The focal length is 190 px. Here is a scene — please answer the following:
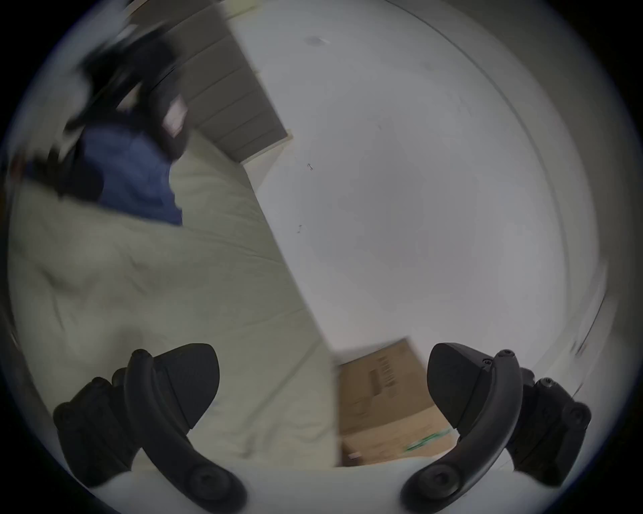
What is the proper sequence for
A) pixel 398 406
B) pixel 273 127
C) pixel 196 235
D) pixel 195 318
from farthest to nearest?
1. pixel 273 127
2. pixel 398 406
3. pixel 196 235
4. pixel 195 318

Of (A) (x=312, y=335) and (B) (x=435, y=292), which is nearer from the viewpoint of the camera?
(A) (x=312, y=335)

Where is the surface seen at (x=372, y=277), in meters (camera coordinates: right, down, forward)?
(0.298, 0.117, 1.087)

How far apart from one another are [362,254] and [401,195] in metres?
0.423

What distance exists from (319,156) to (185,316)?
3.581 ft

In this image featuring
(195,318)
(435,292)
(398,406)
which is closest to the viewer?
(195,318)

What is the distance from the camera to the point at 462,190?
941 mm

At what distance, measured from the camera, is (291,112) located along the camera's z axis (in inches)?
41.88

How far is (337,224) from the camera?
1090mm

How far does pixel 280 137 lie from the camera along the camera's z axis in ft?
3.387

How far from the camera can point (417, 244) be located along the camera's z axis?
1.027m

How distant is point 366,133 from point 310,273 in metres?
0.949

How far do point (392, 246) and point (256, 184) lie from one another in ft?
3.081

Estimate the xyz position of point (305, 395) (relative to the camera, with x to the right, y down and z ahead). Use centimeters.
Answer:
(-4.7, 41.8, 48.0)

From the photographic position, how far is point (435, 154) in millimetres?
950

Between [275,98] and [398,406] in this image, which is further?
[275,98]

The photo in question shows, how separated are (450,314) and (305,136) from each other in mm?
1492

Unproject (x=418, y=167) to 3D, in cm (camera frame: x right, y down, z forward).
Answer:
(59.0, -54.7, 97.9)

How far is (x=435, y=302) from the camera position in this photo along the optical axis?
1038 mm

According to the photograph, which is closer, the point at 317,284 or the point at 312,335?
the point at 312,335

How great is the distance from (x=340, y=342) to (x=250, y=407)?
0.803 metres

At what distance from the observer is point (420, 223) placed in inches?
39.86

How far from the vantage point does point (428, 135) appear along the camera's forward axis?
3.089ft
